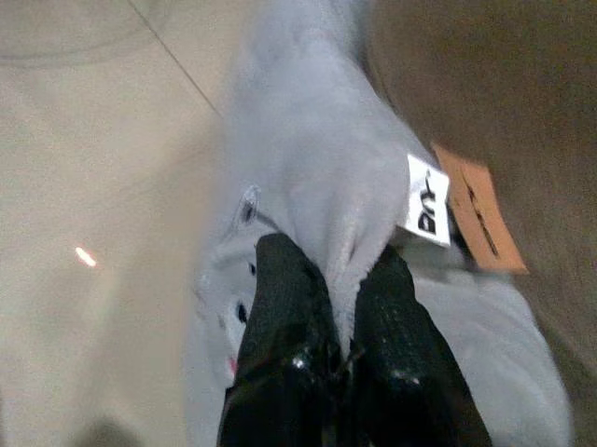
[request] the depth at the point at (154,68)?
[A] 89.3 centimeters
[B] 48.0 centimeters
[reply] [A]
[request] Is the point at (301,269) nearer to the camera than the point at (76,332), or the other way round?
[A] the point at (301,269)
[B] the point at (76,332)
[reply] [A]
[request] From this vantage point, how far off is the point at (299,288)?
[A] 1.9 centimeters
[B] 3.6 centimeters
[C] 6.8 centimeters
[D] 1.0 centimeters
[reply] [C]
[request] Guess how far the point at (249,337) is from the lens.
[A] 1.4 centimeters
[B] 3.0 centimeters
[C] 6.4 centimeters
[D] 0.7 centimeters
[reply] [C]
[request] How far back from the lens is the point at (352,204)?
[A] 5.0 centimeters
[B] 12.6 centimeters
[C] 8.0 centimeters
[D] 3.2 centimeters
[reply] [C]
[request] What distance separates the point at (299,288) from the point at (352,204) in centimetres?
[reply] 2.3 centimeters
